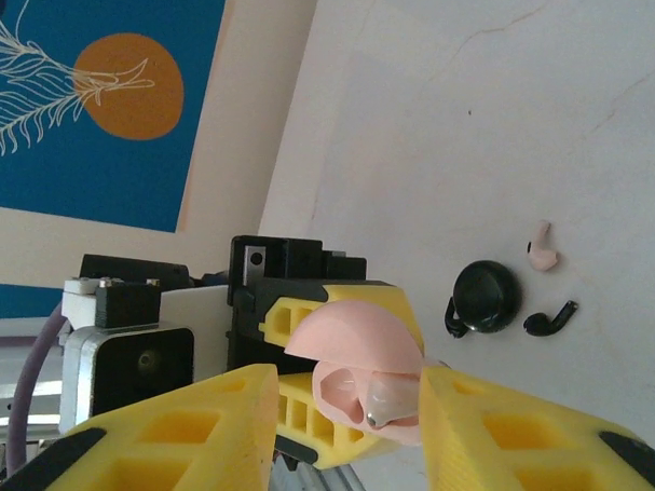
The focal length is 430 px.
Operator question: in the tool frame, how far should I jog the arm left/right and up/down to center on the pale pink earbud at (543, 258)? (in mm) Right by 121 millimetres, then down by 60 millimetres.
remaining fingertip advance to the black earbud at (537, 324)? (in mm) 135 millimetres.
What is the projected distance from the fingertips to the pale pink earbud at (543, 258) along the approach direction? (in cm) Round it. 16 centimetres.
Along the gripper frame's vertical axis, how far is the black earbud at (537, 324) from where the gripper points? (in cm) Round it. Down by 9 centimetres.
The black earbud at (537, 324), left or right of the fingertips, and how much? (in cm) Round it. Right by 12 centimetres.
